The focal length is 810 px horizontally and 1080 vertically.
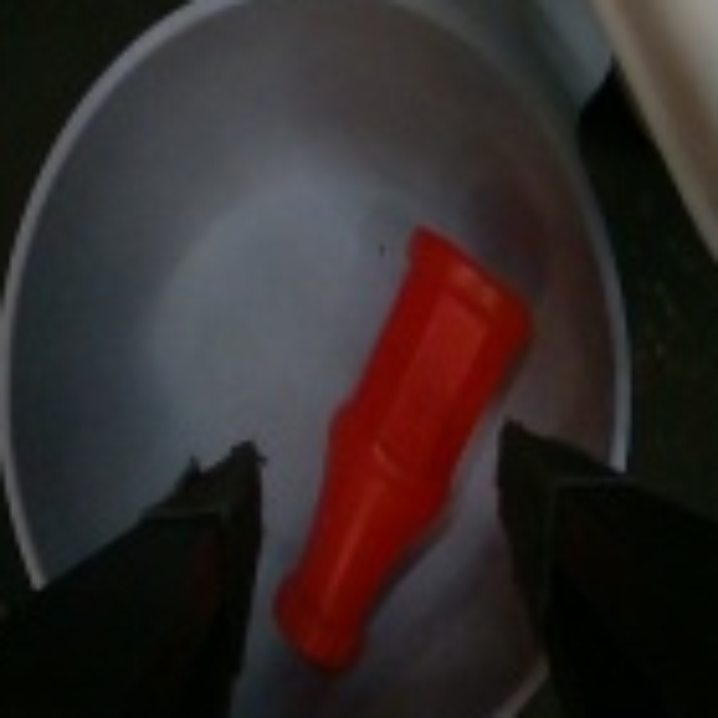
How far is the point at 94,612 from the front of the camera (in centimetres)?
8.7

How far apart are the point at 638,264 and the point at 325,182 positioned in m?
0.079

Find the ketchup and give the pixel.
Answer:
(397, 438)

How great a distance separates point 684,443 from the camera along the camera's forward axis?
0.202 metres

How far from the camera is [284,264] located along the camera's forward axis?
19.2 centimetres

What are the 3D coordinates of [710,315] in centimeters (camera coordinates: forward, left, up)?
(20.2, -8.7, 0.8)

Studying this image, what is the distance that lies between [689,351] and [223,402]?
116 millimetres

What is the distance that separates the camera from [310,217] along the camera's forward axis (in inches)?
7.52

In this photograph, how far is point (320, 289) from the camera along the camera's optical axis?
193 mm

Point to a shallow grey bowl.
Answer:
(171,238)

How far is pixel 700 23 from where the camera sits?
0.292 feet

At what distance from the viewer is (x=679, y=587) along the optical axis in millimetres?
89

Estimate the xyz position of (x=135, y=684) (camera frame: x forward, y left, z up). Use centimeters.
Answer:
(7.7, 2.2, -2.4)

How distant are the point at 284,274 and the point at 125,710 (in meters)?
0.125

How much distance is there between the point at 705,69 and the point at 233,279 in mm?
124

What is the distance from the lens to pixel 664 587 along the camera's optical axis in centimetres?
8.9
